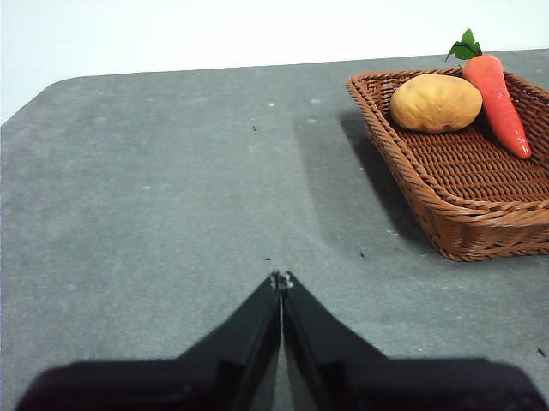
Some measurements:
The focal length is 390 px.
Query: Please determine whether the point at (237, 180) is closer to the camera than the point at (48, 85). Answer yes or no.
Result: Yes.
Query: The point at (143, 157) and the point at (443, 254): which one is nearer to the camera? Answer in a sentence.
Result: The point at (443, 254) is the nearer one.
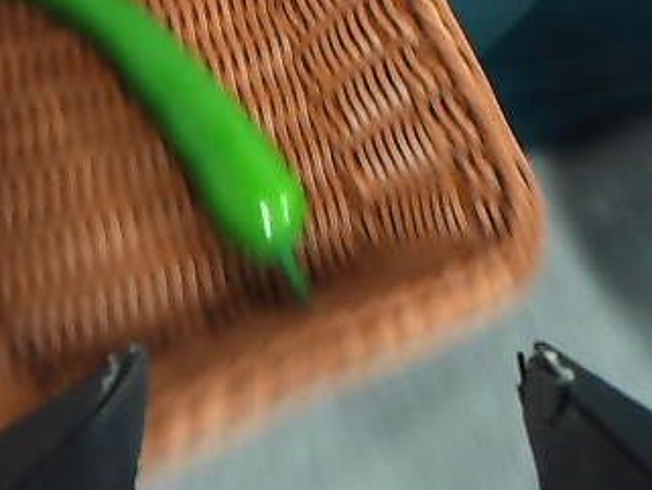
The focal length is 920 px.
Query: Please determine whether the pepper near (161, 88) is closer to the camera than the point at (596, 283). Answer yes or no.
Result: Yes.
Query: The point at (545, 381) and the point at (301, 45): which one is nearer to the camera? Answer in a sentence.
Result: The point at (545, 381) is the nearer one.
